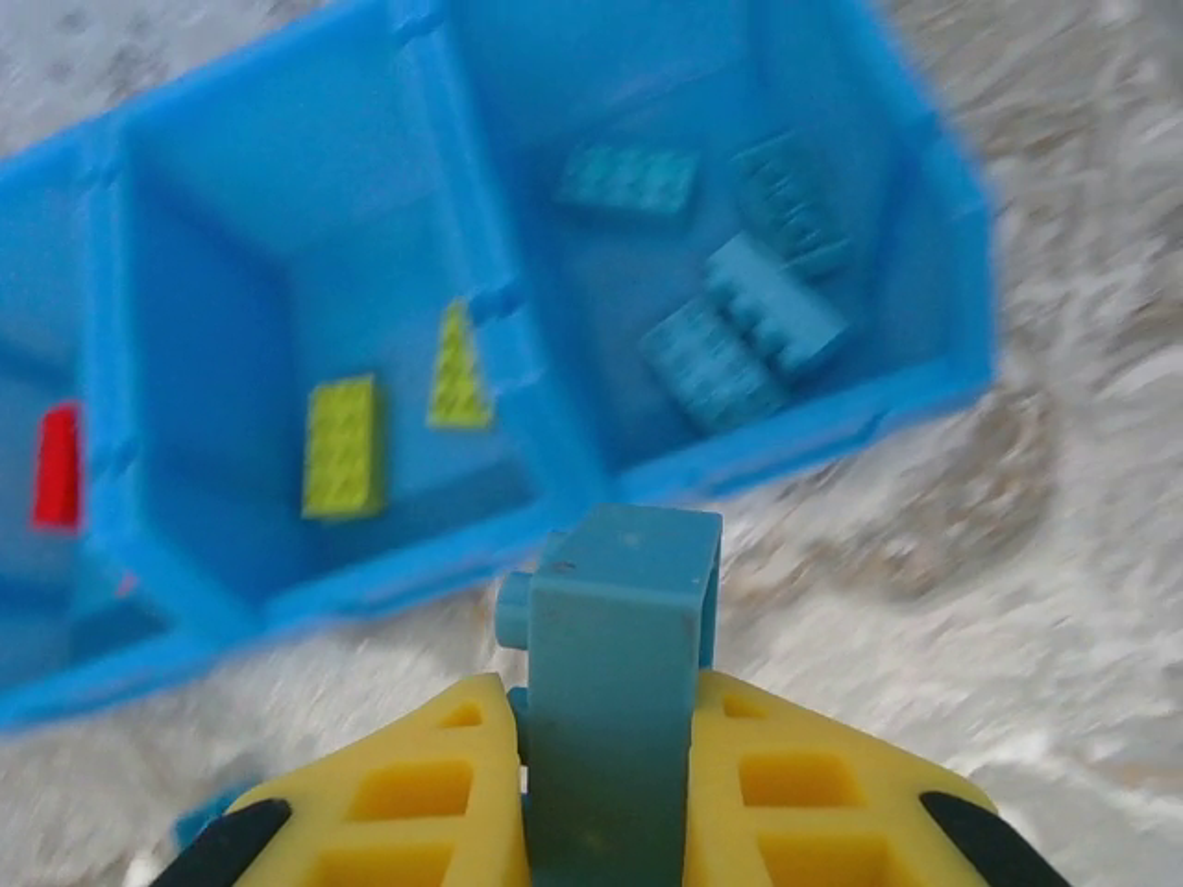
What's the actual width across the light blue brick at [782, 318]? 32 mm
Let me know the length of the light blue brick at [782, 318]. 66 mm
How far from the red lego at [56, 507] is the blue bin at [256, 235]? 172 mm
How far into the scene is the light blue brick at [782, 318], counting from the camera? 296 mm
